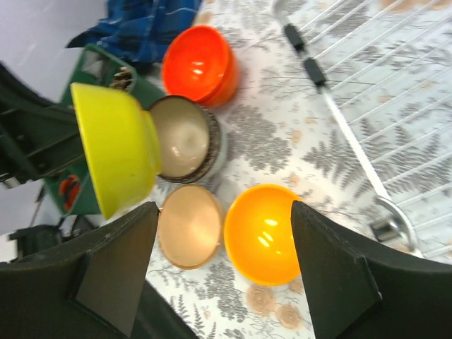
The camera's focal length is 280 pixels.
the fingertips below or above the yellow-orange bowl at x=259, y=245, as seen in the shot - above
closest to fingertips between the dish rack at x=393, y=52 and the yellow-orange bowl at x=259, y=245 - the yellow-orange bowl
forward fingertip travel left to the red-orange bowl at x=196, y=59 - 32.2 cm
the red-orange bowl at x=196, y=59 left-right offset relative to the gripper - left: 4.5 cm
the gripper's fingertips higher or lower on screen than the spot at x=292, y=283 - higher
